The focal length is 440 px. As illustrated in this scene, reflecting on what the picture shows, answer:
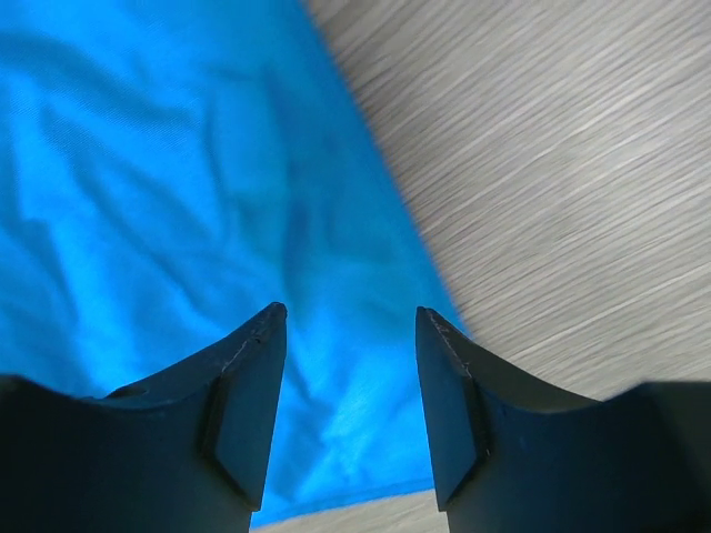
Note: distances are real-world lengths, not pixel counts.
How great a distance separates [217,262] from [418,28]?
0.113 metres

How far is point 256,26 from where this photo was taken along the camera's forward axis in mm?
135

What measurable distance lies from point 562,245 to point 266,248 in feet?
0.364

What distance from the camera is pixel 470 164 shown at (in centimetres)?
14.8

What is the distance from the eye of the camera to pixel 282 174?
0.156 meters

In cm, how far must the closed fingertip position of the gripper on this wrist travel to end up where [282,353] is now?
2.5

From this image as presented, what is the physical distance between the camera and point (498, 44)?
0.428 feet

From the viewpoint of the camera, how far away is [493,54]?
0.132 meters

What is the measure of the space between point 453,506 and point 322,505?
0.572ft

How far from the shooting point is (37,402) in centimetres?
3.9

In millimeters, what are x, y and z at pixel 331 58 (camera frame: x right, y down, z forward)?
(-8, -66, 137)

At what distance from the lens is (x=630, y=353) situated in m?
0.174

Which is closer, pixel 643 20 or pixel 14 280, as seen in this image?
pixel 643 20

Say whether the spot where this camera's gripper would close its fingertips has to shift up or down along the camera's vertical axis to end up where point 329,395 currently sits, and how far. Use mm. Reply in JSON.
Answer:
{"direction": "down", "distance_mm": 42}

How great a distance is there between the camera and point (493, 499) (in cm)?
6.9

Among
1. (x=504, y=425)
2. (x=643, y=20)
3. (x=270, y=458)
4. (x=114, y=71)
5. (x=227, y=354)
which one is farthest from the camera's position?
(x=270, y=458)

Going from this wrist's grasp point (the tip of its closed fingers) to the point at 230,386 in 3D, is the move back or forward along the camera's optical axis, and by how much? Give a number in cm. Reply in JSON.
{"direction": "back", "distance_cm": 6.5}

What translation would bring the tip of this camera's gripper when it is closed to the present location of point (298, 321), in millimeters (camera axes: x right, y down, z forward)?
(-22, 5, 35)

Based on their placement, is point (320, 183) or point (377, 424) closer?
point (320, 183)

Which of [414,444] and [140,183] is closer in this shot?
[140,183]

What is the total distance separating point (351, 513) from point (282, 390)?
0.314ft

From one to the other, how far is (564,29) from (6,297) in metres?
0.248

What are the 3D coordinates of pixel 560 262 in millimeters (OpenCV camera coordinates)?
(75, -1, 160)

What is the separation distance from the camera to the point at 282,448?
0.729ft

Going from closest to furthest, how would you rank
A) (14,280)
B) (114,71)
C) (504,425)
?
1. (504,425)
2. (114,71)
3. (14,280)

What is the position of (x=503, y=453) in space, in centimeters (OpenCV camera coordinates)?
(2.1, 2.6, 6.0)

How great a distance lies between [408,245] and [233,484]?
0.336ft
